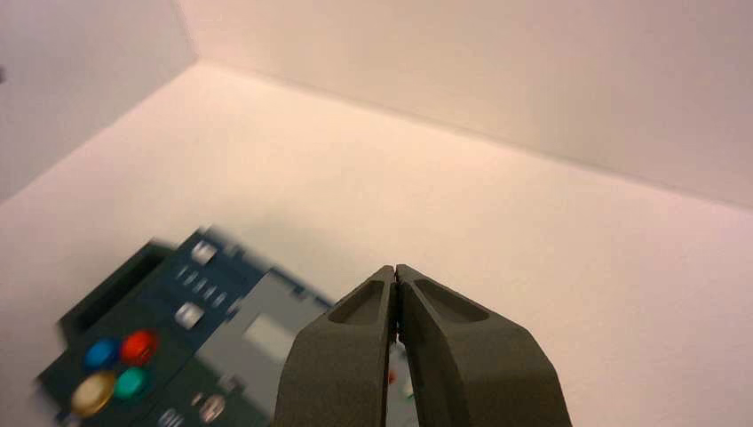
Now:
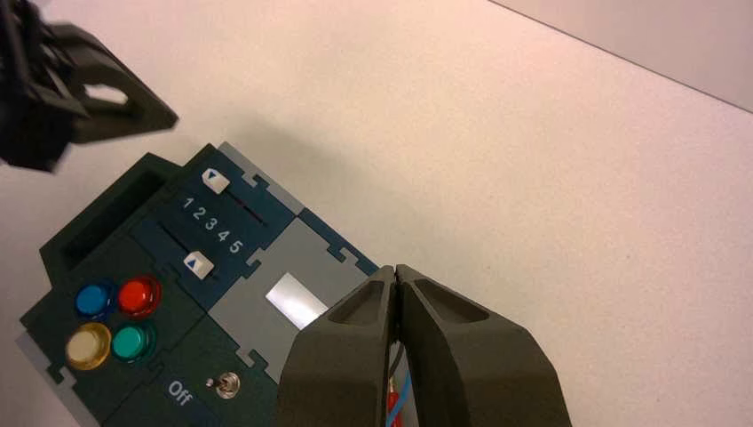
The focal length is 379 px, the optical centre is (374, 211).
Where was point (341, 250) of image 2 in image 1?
[303, 291]
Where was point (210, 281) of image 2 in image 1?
[196, 329]
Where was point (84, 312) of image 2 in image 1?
[91, 366]
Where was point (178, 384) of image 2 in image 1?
[171, 411]
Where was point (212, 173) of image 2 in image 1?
[202, 245]
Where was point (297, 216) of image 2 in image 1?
[267, 272]
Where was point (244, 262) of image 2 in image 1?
[225, 311]
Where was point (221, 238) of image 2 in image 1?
[206, 296]
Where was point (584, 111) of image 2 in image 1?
[488, 182]
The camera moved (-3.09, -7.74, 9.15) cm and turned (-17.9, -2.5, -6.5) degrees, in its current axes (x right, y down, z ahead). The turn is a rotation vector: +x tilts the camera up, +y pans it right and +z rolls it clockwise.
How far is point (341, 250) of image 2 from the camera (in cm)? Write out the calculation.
Same point in image 1: (303, 291)
Lens distortion: small
Without the rotation = (303, 291) rotated by (17.9, 2.5, 6.5) degrees = (319, 164)
Shift in y = 164 - 250 = -86 px
Pixels from centre = 164 - 211 = -47 px
Depth = (focal length * move down - pixels from centre * move ahead) / shift = (379 * (-7.74) - (-47) * 9.15) / (-86) = (-2933.46 - (-430.05)) / (-86) = -2503.41 / (-86) = 29.1 cm
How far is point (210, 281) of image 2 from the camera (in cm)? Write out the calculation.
Same point in image 1: (196, 329)
Lens distortion: small
Without the rotation = (196, 329) rotated by (17.9, 2.5, 6.5) degrees = (217, 188)
Shift in y = 188 - 281 = -93 px
Pixels from centre = 188 - 211 = -23 px
Depth = (focal length * move down - pixels from centre * move ahead) / shift = (379 * (-7.74) - (-23) * 9.15) / (-93) = (-2933.46 - (-210.45)) / (-93) = -2723.01 / (-93) = 29.3 cm
